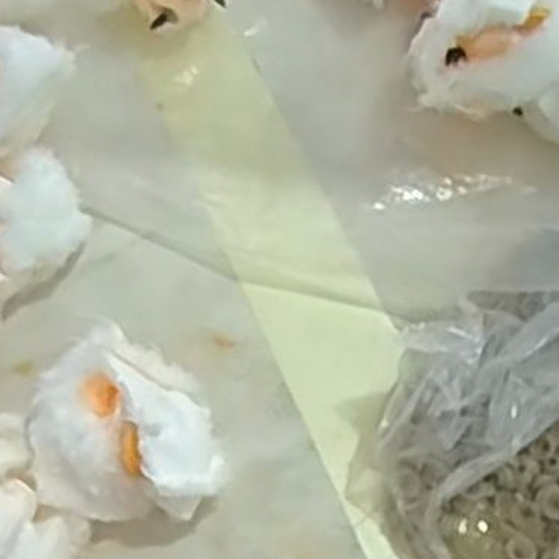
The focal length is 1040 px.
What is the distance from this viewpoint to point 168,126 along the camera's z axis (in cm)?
39.7

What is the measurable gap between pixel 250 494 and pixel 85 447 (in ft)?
0.19

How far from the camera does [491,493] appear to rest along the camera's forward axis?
0.33 m

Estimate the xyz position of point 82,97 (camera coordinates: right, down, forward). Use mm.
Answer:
(-76, -70, 398)

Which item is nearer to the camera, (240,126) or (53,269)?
(53,269)

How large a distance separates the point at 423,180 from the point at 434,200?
10mm

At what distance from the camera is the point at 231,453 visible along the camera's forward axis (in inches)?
13.14

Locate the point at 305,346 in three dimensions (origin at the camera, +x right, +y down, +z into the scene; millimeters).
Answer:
(9, 23, 356)

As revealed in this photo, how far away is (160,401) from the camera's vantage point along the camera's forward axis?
1.028ft

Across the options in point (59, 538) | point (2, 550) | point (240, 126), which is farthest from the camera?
point (240, 126)

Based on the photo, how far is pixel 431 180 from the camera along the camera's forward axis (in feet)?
1.26

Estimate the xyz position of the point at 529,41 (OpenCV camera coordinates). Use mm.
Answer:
(87, -83, 368)

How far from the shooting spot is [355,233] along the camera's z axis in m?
0.37

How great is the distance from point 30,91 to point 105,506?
133 millimetres

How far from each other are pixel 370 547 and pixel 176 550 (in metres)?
0.06

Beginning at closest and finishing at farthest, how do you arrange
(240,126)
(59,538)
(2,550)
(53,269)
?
(2,550), (59,538), (53,269), (240,126)

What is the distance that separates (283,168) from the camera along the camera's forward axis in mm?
388

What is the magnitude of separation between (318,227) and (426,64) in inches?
2.74

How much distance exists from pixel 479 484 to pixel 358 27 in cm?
19.7

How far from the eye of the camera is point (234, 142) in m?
0.39

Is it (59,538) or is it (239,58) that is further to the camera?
(239,58)

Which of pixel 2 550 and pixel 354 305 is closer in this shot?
pixel 2 550

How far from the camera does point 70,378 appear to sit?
1.008 ft
